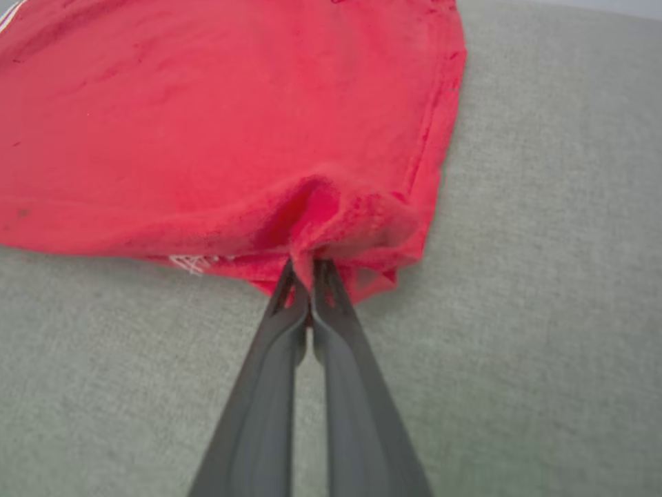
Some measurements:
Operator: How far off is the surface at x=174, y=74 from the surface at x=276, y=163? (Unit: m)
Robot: About 0.118 m
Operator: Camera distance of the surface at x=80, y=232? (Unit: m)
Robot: About 0.166 m
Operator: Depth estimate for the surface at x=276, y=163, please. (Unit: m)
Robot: About 0.180 m
